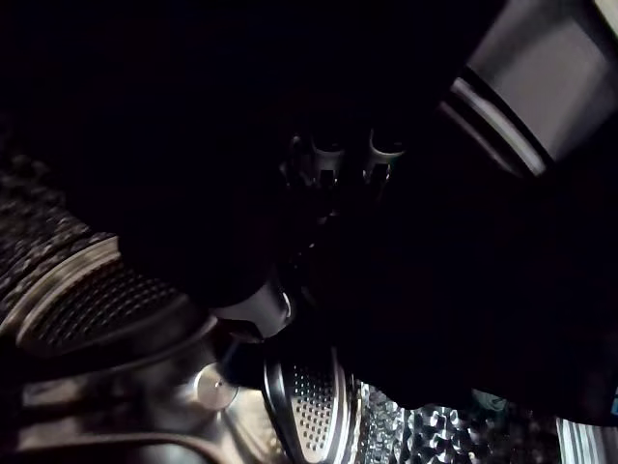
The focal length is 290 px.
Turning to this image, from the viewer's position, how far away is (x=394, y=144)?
0.116 metres

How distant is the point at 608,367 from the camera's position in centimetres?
8.5

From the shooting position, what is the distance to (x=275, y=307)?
10.1cm

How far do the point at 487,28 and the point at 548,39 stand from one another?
0.115m

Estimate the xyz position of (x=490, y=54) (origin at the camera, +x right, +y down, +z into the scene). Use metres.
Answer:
(0.115, -0.115, 0.178)

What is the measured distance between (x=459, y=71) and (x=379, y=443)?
523mm

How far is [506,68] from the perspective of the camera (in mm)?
186

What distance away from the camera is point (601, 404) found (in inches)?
3.35

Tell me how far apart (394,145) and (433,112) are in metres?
0.026

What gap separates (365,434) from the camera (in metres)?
0.477

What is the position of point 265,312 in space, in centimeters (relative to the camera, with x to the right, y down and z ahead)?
(-1.2, 2.3, 9.8)

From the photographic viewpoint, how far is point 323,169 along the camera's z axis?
0.122 metres

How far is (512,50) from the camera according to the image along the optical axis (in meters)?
0.182

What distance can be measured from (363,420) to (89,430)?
1.316 feet

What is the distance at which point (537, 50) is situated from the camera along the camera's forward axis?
185 millimetres

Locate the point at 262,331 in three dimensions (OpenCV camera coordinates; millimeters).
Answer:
(-14, 31, 104)

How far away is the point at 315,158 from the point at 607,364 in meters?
0.116
